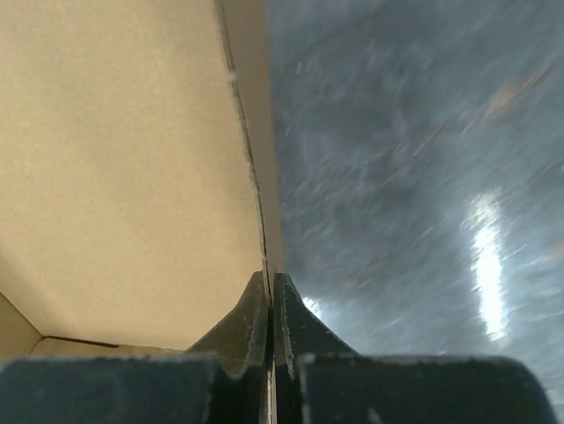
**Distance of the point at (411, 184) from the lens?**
Depth: 27.5 centimetres.

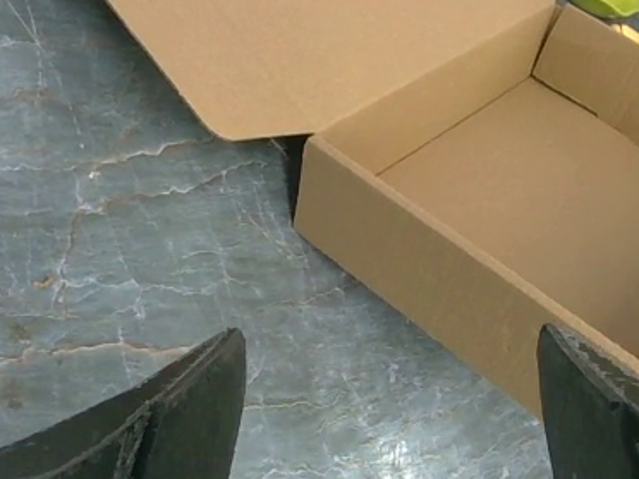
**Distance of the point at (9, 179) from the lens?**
Depth: 29.7 centimetres.

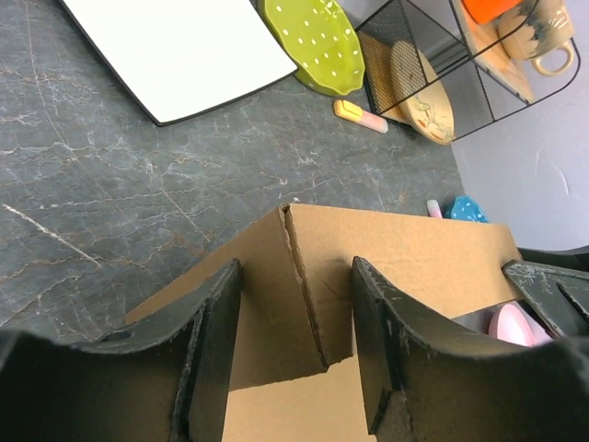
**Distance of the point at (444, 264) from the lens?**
Depth: 20.6 centimetres.

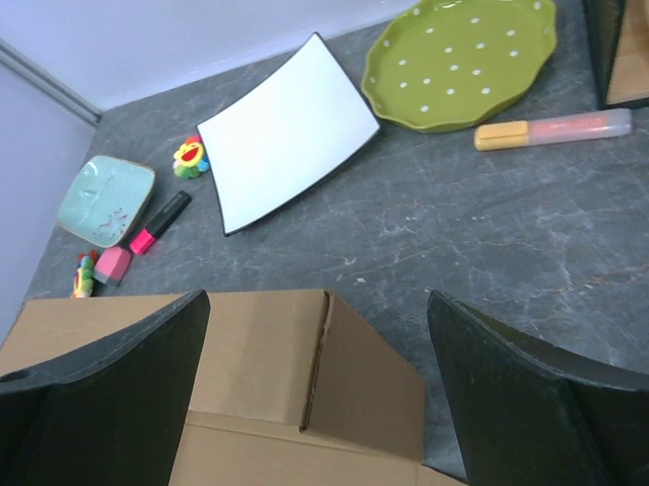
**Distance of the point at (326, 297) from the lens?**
Depth: 18.1 centimetres.

